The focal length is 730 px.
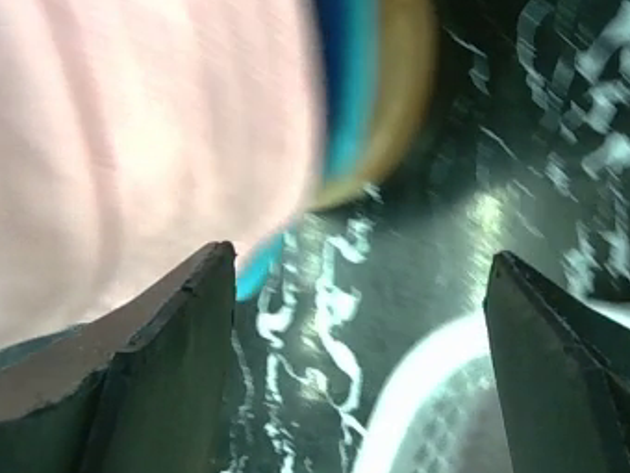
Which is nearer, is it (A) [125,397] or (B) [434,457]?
(A) [125,397]

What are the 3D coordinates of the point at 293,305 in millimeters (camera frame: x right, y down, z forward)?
(-10, 34, 378)

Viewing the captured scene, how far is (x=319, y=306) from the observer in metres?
0.37

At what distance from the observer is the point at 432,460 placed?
259mm

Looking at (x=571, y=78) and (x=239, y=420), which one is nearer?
(x=571, y=78)

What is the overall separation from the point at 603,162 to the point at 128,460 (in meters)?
0.23

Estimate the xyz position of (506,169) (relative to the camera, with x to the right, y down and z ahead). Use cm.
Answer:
(7.9, -2.7, 29.3)

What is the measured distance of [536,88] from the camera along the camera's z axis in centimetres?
27.9

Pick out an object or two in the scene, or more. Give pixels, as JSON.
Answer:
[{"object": "pink hat", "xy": [4, 30]}]

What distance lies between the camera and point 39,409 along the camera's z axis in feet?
0.23

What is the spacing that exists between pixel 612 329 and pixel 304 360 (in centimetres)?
29.0

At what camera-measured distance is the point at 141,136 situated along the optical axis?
0.19 meters

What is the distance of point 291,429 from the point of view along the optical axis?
0.40 meters

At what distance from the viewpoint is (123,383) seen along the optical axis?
0.281 feet

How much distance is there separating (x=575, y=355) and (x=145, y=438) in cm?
5.4

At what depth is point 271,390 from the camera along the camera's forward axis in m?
0.40

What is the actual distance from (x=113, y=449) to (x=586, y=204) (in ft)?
0.77

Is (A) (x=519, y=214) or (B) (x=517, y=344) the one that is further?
(A) (x=519, y=214)
